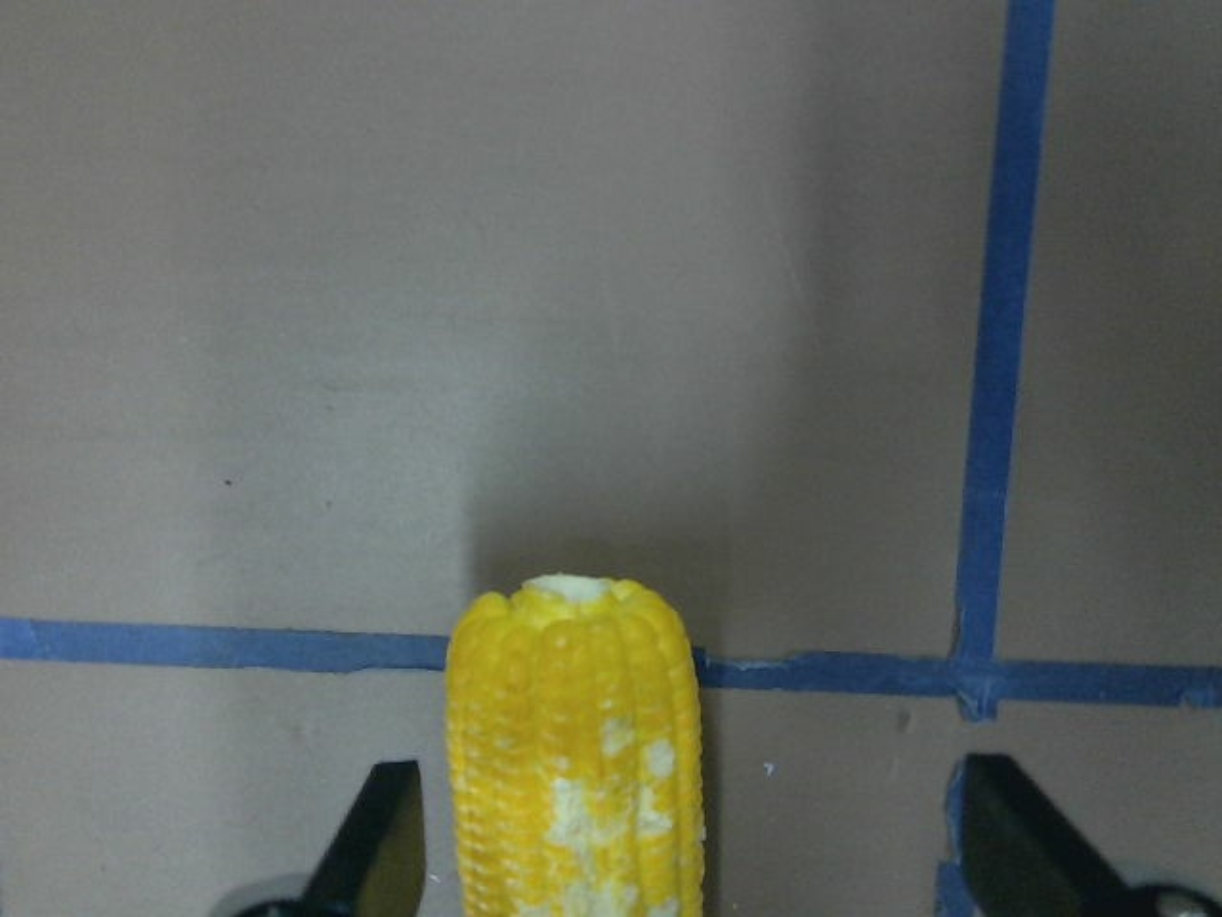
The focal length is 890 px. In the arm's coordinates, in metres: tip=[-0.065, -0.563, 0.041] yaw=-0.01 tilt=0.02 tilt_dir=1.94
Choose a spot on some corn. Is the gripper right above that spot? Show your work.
Corn: at (569, 677)
Going straight down, the gripper lands at: (683, 769)
Gap right in the image ≈ -0.020 m
Gap up in the image ≈ 0.019 m
Image right, in the arm's axes = (cos(yaw), sin(yaw)) = (cos(-0.01), sin(-0.01)) = (1.000, -0.010)
Image up, in the arm's axes = (-sin(yaw), cos(yaw)) = (0.010, 1.000)
Move = gap right · image right + gap up · image up = -0.020 · (1.000, -0.010) + 0.019 · (0.010, 1.000) = (-0.020, 0.019) m
Goal = tip + move = (-0.065, -0.563) + (-0.020, 0.019) = (-0.085, -0.544) m
Distance to move = √((-0.020)² + 0.019²) = 0.028 m
Lined up (within 0.02 m)? 0.028 ≥ 0.02, so no
